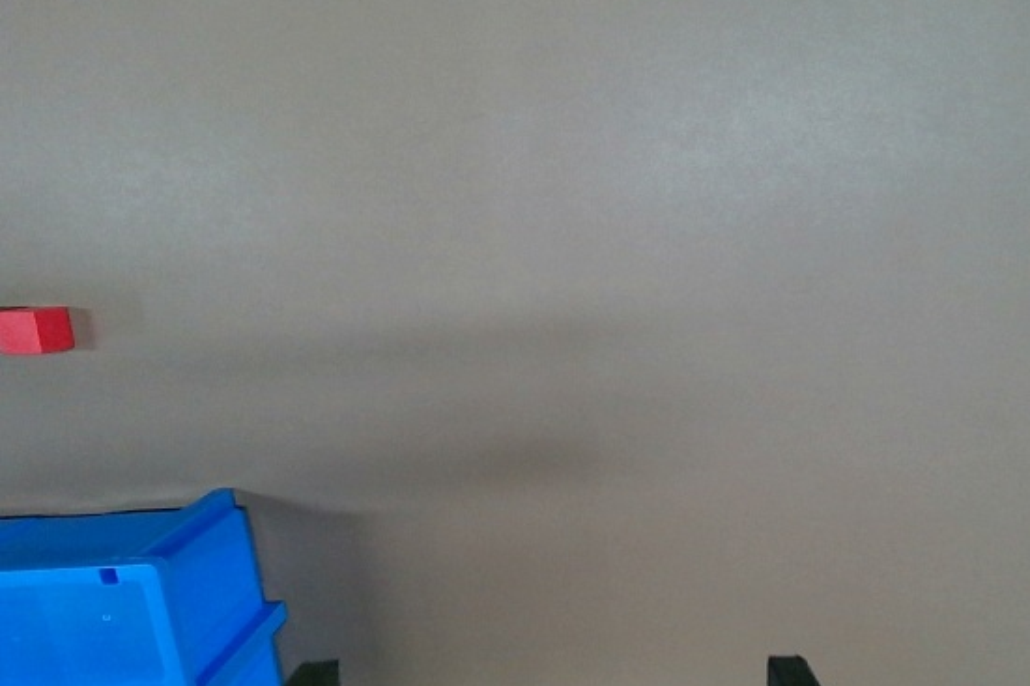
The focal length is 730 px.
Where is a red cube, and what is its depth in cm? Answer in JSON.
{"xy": [30, 329], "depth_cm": 57.9}
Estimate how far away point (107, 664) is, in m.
0.692
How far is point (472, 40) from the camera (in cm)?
53.6
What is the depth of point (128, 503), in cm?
66.3
